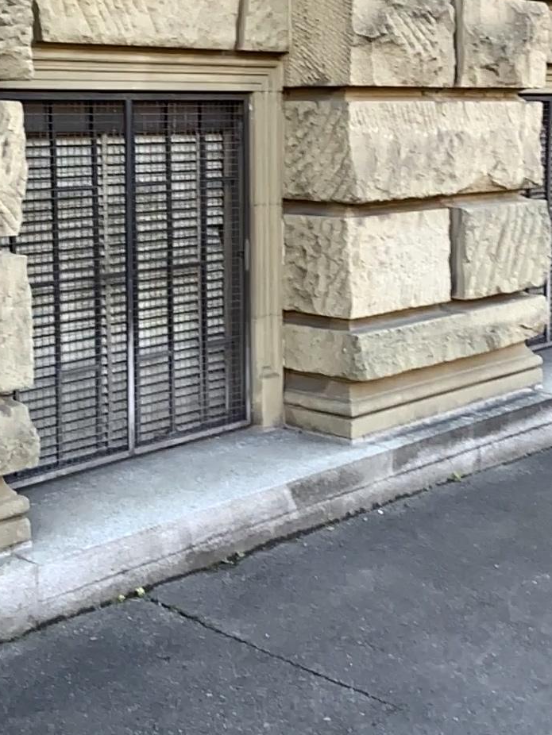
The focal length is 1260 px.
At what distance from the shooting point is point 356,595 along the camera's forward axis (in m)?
4.54

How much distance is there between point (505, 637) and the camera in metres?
4.22

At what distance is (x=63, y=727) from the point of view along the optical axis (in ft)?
11.9

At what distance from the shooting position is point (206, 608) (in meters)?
4.40

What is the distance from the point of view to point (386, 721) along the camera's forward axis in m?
3.68

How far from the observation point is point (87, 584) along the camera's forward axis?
4327mm
